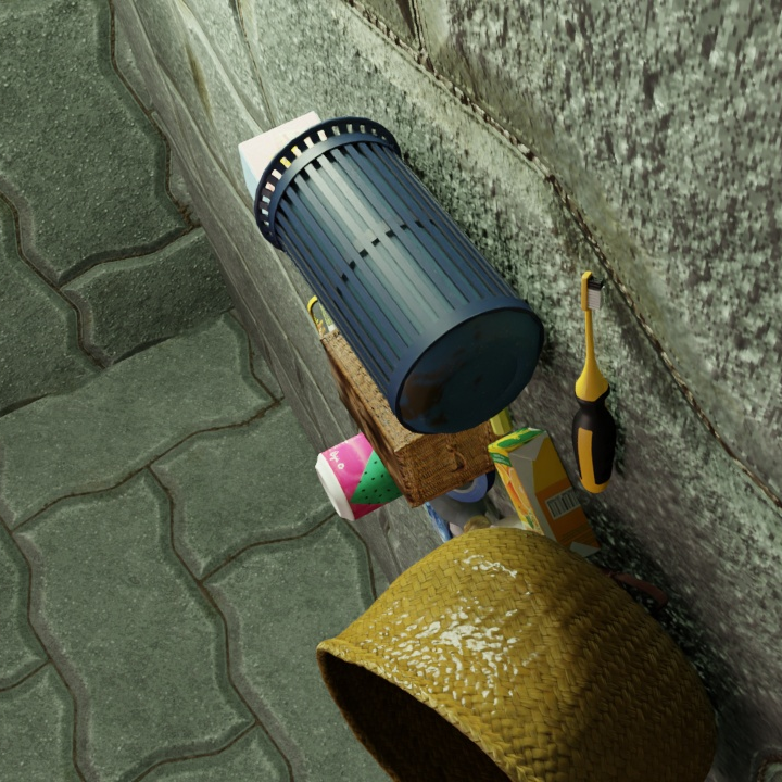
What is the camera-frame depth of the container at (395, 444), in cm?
102.5
